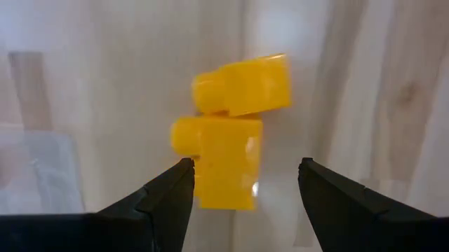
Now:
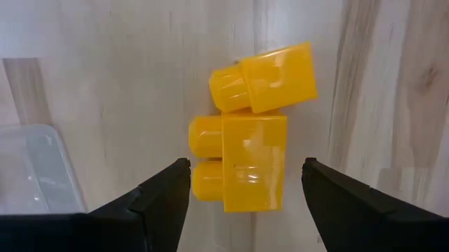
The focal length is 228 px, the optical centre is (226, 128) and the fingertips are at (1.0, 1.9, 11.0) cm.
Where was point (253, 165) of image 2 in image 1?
[231, 166]
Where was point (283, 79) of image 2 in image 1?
[260, 86]
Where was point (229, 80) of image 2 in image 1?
[211, 85]
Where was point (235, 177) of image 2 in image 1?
[212, 176]
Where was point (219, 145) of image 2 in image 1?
[199, 145]
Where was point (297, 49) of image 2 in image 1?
[273, 58]
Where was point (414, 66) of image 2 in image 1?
[394, 82]
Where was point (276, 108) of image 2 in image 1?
[253, 113]
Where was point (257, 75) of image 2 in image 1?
[236, 81]
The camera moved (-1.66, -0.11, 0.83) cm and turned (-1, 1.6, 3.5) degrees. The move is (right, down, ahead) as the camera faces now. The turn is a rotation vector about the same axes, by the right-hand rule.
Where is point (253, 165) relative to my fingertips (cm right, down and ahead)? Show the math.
Same point in image 1: (231, 166)
Lens distortion: small
Without the rotation = (231, 166) rotated by (1, -1.6, -3.5) degrees = (227, 162)
Parallax in x = 227 − 253 = -26 px
Pixels from centre = 227 − 226 = 1 px
Depth = (focal length × move right − pixels from centre × move ahead) / parallax = (228 × (-1.66) − 1 × 0.83) / (-26) = (-378.48 − 0.83) / (-26) = -379.31 / (-26) = 14.6 cm
Right of the camera = (x − centre x) × depth / focal length = (253 − 226) × 14.6 / 228 = 1.7 cm
Down from the camera = (y − centre y) × depth / focal length = (165 − 128) × 14.6 / 228 = 2.4 cm
From the fingertips = (right, down, depth) − fingertips = (1.7, 2.4, 14.6) − (1.0, 1.9, 11.0) = (0.7, 0.5, 3.6) cm
Between the fingers? no
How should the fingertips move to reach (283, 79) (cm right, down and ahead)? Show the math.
Same point in image 1: (260, 86)
Lens distortion: small
Without the rotation = (260, 86) rotated by (1, -1.6, -3.5) degrees = (251, 80)
Parallax in x = 251 − 283 = -32 px
Pixels from centre = 251 − 226 = 25 px
Depth = (focal length × move right − pixels from centre × move ahead) / parallax = (228 × (-1.66) − 25 × 0.83) / (-32) = (-378.48 − 20.75) / (-32) = -399.23 / (-32) = 12.5 cm
Right of the camera = (x − centre x) × depth / focal length = (283 − 226) × 12.5 / 228 = 3.1 cm
Down from the camera = (y − centre y) × depth / focal length = (79 − 128) × 12.5 / 228 = -2.7 cm
From the fingertips = (right, down, depth) − fingertips = (3.1, -2.7, 12.5) − (1.0, 1.9, 11.0) = (2.1, -4.6, 1.5) cm
Between the fingers? no
